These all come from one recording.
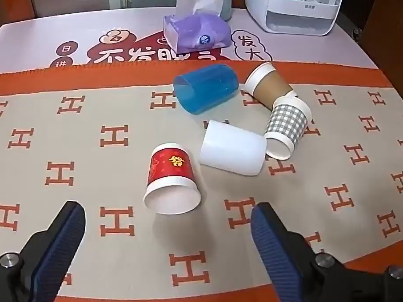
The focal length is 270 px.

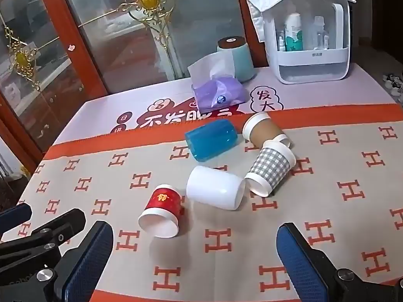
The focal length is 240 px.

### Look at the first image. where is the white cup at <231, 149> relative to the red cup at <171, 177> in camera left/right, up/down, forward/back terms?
0.086 meters right, then 0.031 meters up, then 0.049 meters forward

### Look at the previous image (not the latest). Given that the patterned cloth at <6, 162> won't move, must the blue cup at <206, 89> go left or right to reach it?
Left

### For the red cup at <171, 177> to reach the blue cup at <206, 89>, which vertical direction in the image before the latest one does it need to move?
Up

